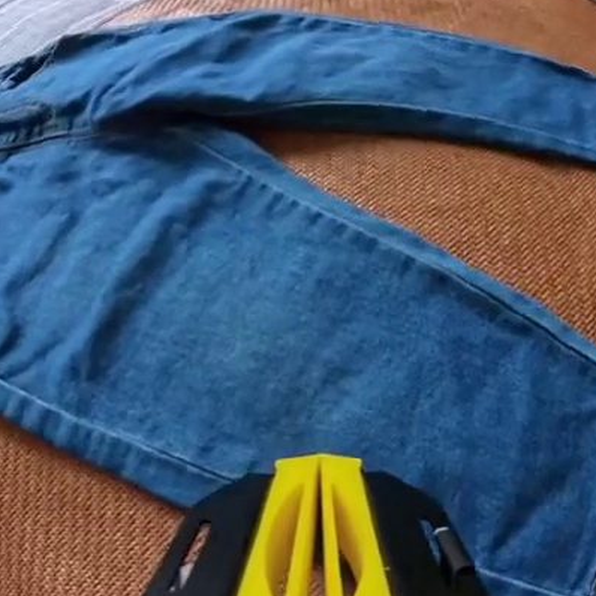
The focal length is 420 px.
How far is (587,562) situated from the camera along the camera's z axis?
147 mm

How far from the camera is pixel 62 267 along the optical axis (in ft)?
0.85

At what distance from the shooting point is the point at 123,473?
18.9cm

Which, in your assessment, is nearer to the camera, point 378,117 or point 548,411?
point 548,411

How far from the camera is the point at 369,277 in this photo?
0.23 meters

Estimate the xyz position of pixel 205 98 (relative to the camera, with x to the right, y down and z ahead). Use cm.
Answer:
(-6.3, -14.2, 28.7)

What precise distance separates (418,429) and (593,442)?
99 mm

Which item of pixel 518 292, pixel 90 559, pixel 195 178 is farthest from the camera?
pixel 195 178

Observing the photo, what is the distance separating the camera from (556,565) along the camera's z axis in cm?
14.9

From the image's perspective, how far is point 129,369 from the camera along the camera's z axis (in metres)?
0.22

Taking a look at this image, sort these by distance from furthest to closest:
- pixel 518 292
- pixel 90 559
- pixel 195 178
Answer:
pixel 195 178 → pixel 518 292 → pixel 90 559

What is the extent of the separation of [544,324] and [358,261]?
0.11 m

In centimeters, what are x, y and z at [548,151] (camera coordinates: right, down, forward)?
(17.7, -12.3, 28.4)

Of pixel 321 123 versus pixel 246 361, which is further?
pixel 321 123

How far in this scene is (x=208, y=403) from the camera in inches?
8.00

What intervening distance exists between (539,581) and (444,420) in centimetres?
9.5

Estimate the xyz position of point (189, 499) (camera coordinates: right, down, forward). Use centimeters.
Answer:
(-5.4, 9.2, 18.0)

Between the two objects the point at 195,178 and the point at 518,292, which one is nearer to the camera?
the point at 518,292

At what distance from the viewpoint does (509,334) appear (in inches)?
8.27

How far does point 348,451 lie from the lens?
0.18 metres

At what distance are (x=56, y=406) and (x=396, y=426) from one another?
18.4cm

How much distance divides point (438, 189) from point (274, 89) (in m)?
0.13

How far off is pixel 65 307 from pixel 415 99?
270mm
